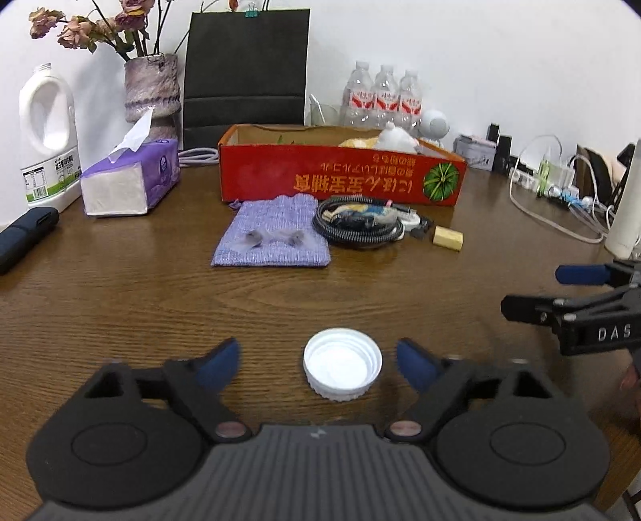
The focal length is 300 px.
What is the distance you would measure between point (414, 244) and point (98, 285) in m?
0.30

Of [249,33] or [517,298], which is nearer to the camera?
[517,298]

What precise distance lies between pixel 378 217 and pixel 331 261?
0.184ft

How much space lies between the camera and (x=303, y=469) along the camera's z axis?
0.156ft

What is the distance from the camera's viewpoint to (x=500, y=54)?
1.919ft

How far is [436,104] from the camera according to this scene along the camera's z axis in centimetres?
68.0

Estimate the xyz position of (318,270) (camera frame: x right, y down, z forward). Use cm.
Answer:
(0.0, 0.1, 24.3)

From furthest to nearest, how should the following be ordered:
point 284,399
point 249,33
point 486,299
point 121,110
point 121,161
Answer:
point 121,110, point 249,33, point 121,161, point 486,299, point 284,399

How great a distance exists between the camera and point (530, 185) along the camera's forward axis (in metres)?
0.61

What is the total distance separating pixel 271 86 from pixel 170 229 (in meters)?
0.40

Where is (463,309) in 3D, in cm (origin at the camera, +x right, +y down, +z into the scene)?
(11.3, 3.1, 21.4)

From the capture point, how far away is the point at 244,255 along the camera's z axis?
23.9 cm

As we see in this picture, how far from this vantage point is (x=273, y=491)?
0.135 feet

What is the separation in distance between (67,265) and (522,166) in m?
1.03

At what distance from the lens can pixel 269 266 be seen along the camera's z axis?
0.800 ft

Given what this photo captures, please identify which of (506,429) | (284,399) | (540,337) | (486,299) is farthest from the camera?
(486,299)

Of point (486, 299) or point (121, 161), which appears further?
point (121, 161)

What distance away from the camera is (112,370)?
0.251 ft

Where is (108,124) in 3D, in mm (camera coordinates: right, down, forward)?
(-552, -379, 573)

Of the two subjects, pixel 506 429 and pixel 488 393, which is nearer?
pixel 506 429

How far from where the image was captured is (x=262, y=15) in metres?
0.44

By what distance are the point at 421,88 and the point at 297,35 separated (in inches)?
14.39

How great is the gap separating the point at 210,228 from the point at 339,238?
0.13 metres
